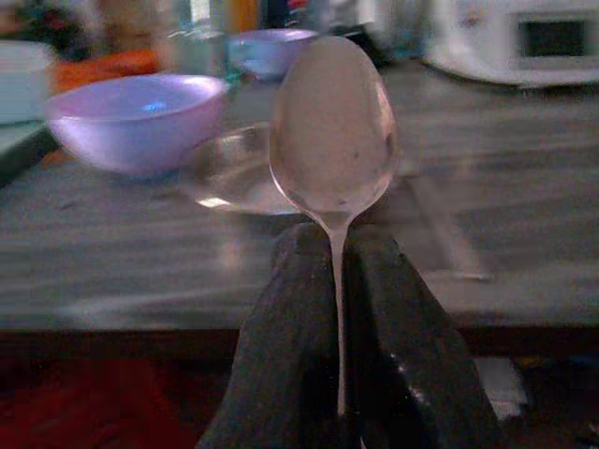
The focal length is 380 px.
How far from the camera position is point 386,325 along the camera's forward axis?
0.060 meters

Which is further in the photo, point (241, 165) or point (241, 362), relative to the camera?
point (241, 165)

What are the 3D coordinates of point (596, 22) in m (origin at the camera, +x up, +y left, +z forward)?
(0.248, -0.375, 0.476)

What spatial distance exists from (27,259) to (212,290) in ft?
0.431

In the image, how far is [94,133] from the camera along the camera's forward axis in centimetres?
26.7

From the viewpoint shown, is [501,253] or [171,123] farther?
[171,123]

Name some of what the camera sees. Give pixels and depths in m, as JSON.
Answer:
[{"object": "silver spoon", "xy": [332, 140], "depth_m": 0.114}]

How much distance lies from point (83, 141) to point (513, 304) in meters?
0.296

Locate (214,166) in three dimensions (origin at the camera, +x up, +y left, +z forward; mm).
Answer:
(42, 67, 302)

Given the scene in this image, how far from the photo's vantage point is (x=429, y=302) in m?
0.066

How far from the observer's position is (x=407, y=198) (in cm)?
27.6

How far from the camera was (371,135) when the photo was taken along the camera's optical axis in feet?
0.377

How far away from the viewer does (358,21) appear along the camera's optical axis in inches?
26.06

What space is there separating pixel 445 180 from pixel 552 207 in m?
0.074

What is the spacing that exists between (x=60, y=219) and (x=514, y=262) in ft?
1.016

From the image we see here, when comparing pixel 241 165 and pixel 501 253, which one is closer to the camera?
pixel 501 253

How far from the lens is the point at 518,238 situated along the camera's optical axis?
0.231 m

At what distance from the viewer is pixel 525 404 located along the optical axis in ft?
2.047
